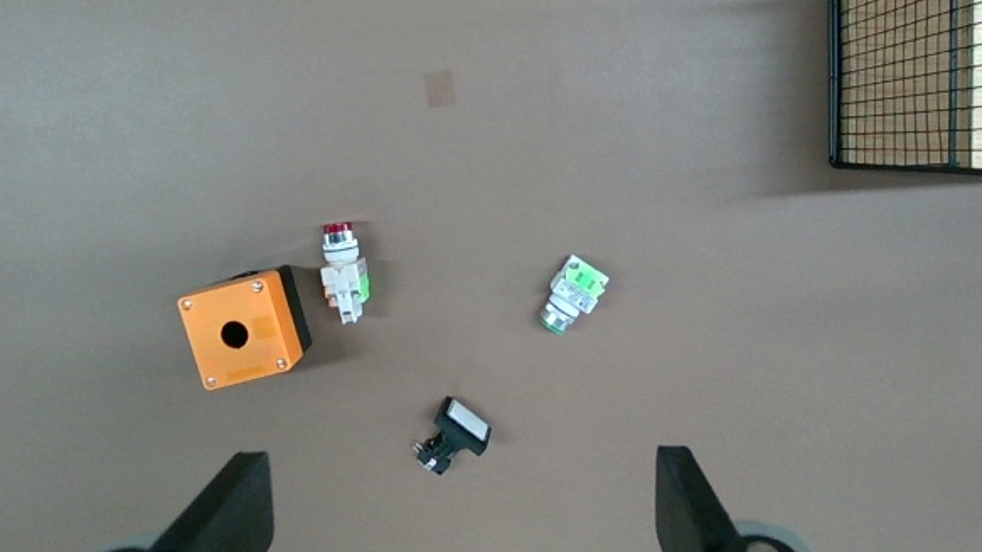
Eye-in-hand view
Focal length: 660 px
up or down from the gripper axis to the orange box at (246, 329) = down
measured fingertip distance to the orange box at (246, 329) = 406 mm
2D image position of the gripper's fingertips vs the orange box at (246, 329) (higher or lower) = lower
